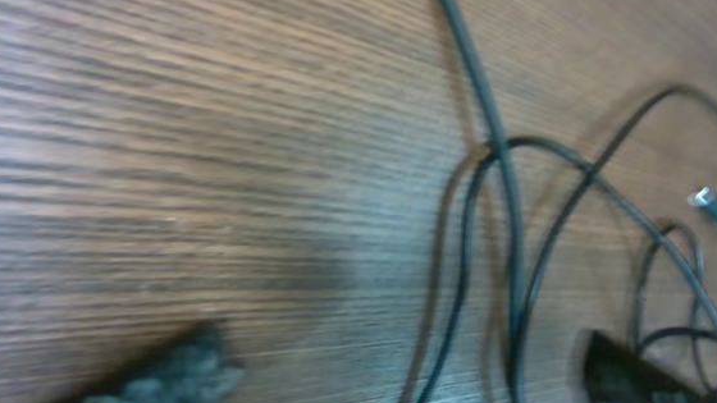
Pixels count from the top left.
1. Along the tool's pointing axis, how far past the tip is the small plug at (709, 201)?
approximately 144mm
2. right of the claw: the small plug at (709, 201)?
yes
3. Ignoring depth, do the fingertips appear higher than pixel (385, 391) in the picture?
yes
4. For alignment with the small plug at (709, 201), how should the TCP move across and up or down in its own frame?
right: 180mm, then down: 33mm
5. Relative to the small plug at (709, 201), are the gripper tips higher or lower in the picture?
lower
